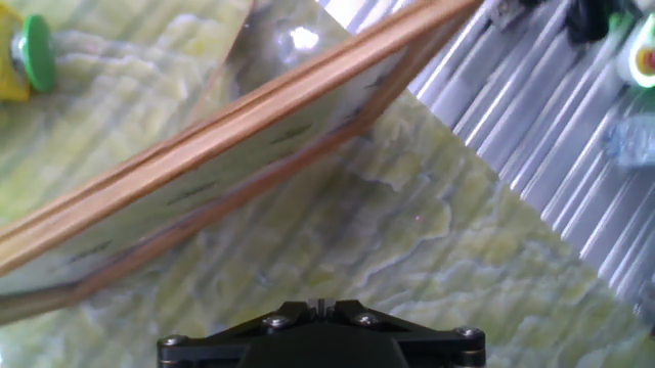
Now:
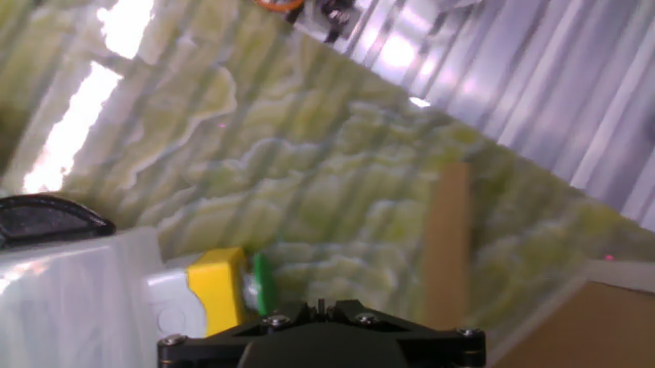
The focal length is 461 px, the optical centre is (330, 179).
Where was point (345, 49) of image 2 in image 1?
out of view
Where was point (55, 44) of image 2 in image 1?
out of view
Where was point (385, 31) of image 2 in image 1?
out of view
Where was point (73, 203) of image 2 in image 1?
out of view
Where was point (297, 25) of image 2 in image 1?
out of view
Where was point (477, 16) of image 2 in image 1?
out of view
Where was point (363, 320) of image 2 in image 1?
on the gripper
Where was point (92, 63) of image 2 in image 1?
out of view
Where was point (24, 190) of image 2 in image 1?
out of view
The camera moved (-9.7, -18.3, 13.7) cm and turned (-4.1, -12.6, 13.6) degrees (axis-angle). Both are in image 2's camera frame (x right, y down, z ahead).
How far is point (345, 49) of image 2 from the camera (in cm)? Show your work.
Same point in image 1: out of view, so can't triangulate
Estimated depth ≈ 37.5 cm
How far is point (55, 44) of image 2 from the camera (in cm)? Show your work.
Same point in image 1: out of view, so can't triangulate
Estimated depth ≈ 36.5 cm
